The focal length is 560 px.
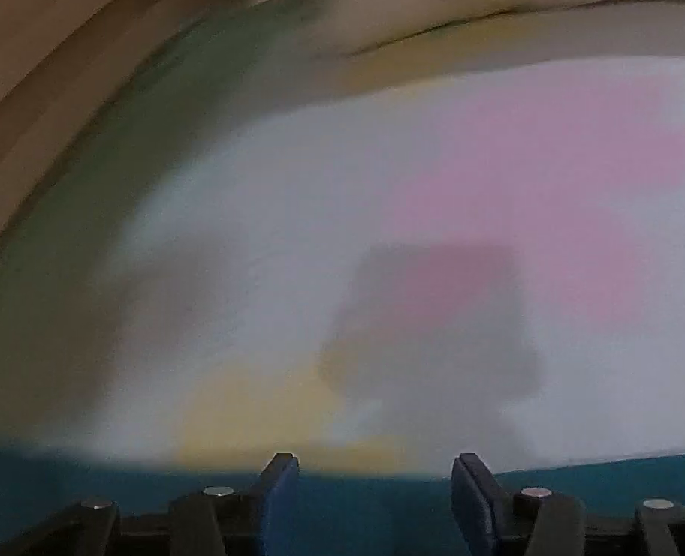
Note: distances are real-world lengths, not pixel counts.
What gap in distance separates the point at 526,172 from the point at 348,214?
12.8 cm

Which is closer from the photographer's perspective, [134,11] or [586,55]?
[586,55]

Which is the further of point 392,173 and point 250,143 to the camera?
point 250,143

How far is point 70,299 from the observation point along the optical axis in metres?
0.525

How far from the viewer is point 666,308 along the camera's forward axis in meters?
0.253

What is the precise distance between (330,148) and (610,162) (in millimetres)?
231

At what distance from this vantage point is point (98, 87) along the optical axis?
2.861 feet

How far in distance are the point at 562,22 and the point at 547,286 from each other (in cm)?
30.4

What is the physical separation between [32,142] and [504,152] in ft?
2.409

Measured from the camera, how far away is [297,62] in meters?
0.659

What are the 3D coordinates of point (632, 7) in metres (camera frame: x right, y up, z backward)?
(0.258, 0.260, -0.425)

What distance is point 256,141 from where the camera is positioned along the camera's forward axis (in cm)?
55.1

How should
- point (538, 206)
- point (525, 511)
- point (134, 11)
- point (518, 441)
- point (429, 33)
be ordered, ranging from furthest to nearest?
point (134, 11) > point (429, 33) > point (538, 206) > point (518, 441) > point (525, 511)

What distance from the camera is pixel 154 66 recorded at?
3.153 ft

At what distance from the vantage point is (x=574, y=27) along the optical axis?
44.0 cm

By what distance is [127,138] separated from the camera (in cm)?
78.0

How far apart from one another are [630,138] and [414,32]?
0.290 m

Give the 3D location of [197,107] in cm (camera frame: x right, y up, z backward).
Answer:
(-19.7, 23.3, -71.8)

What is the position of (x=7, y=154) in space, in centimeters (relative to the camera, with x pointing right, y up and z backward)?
(-51.6, 20.6, -74.3)

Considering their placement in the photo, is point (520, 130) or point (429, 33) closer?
point (520, 130)

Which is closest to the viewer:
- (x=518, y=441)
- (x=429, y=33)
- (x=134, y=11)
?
(x=518, y=441)

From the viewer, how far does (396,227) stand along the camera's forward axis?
372 mm

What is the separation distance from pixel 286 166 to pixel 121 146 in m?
0.411
